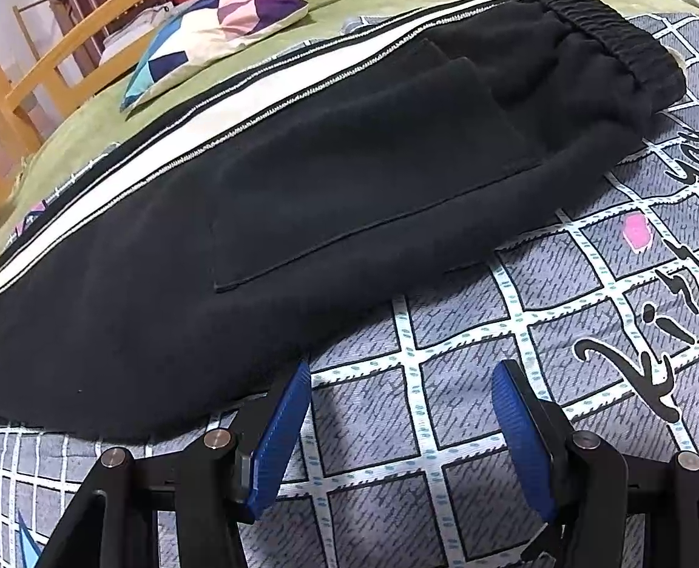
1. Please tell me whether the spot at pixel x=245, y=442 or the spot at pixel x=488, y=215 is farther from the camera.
The spot at pixel x=488, y=215
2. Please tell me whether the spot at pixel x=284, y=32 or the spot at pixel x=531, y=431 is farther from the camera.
The spot at pixel x=284, y=32
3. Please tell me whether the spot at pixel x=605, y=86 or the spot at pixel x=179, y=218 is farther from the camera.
The spot at pixel x=179, y=218
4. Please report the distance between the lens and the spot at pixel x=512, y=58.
17.3 cm
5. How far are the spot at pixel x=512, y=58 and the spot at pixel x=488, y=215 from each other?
11.9 cm
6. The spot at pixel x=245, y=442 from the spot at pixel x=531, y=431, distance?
6.7 cm
